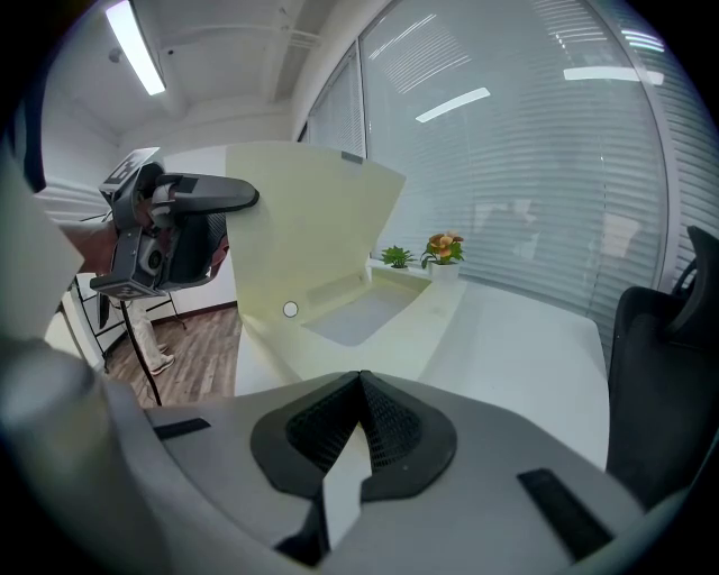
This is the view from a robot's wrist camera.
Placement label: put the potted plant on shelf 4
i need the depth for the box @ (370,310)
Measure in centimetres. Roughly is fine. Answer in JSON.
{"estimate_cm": 32}
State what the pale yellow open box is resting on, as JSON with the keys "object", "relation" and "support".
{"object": "pale yellow open box", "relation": "on", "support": "white table"}
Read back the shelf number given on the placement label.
Shelf 4
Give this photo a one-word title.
Workspace
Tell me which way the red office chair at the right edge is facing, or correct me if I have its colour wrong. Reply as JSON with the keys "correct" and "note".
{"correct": false, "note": "The chair at the right edge is black, not red."}
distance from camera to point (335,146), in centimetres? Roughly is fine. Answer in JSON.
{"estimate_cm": 102}
